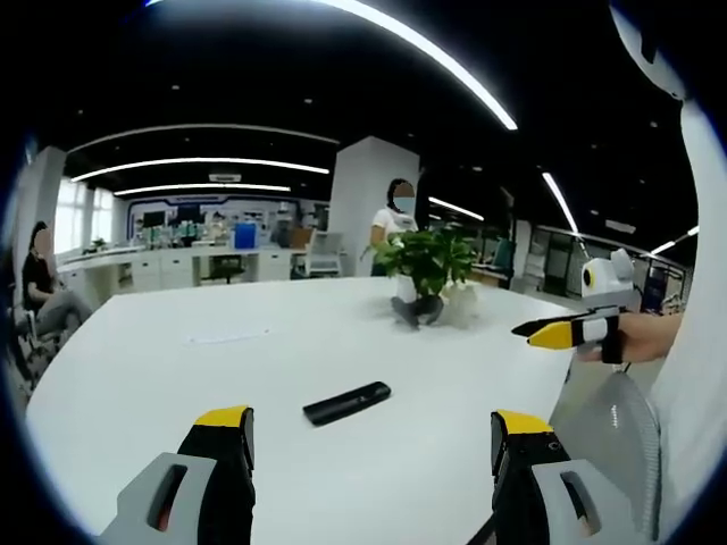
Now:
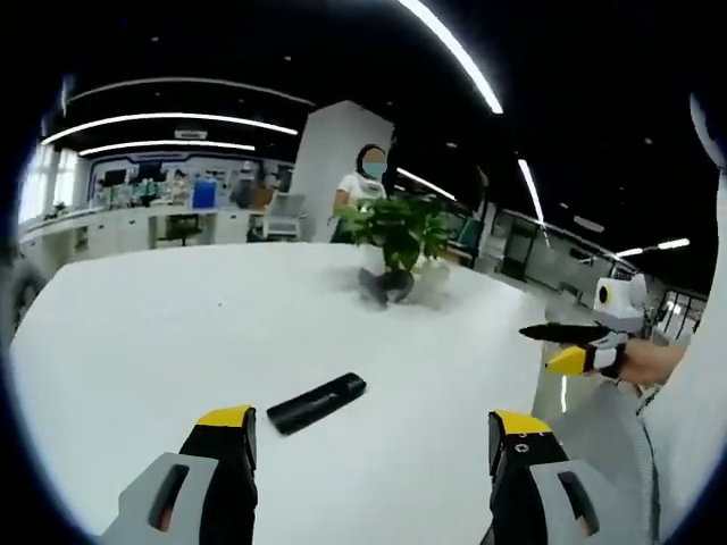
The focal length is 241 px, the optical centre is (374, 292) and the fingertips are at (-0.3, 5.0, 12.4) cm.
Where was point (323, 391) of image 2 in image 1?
[353, 394]
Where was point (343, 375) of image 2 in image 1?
[372, 383]
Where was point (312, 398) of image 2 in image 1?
[343, 399]
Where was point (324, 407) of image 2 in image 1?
[352, 407]
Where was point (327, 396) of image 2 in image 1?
[356, 398]
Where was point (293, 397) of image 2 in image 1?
[327, 399]
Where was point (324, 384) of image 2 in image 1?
[354, 389]
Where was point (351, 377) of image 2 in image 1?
[379, 385]
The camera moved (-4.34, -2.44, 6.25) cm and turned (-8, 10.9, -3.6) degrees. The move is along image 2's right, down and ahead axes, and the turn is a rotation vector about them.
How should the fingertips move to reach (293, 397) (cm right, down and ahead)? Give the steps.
In image 1: (327, 399)
Lens distortion: noticeable, but triangulation still works here
Corrected for the turn = (327, 399) rotated by (8, -10.9, 3.6) degrees = (275, 361)
Disparity in y = 361 - 397 = -36 px
Pixels from centre = 361 - 292 = 69 px
Depth = (focal length × move down - pixels from centre × move ahead) / disparity = (241 × (-2.44) - 69 × 6.25) / (-36) = (-588.04 - 431.25) / (-36) = -1019.29 / (-36) = 28.3 cm
Right of the camera ≈ -10.7 cm
Down from the camera ≈ 13.9 cm
From the fingertips = (right, down, depth) - fingertips = (-10.7, 13.9, 28.3) - (-0.3, 5.0, 12.4) = (-10.4, 8.9, 15.9) cm
Between the fingers? no
